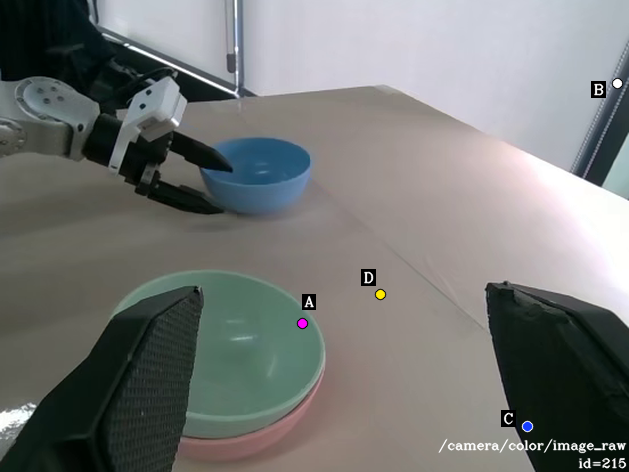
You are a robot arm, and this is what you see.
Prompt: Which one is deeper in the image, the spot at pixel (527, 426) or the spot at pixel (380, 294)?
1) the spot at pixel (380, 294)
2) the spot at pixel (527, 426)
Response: 1)

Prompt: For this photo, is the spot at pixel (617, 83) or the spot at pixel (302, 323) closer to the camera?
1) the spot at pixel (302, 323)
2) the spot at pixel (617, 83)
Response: 1)

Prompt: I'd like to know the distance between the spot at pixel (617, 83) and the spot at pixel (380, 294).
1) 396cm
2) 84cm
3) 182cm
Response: 2)

